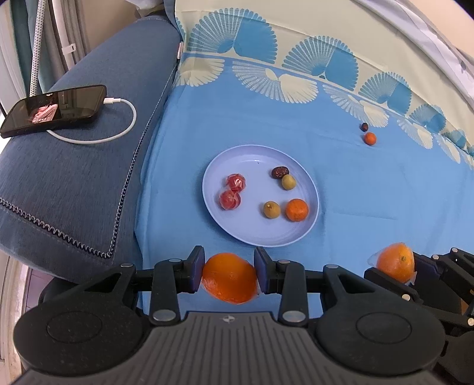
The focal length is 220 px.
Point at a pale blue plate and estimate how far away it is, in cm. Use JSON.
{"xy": [251, 157], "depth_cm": 40.1}
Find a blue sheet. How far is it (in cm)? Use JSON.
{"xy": [370, 192], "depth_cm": 41.5}
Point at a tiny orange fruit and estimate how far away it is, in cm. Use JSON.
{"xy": [369, 139], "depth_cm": 48.9}
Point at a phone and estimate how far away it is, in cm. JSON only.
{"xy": [54, 110], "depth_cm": 19.3}
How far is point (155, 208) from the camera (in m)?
0.324
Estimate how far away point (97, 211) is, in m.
0.220
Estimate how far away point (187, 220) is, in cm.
32.7
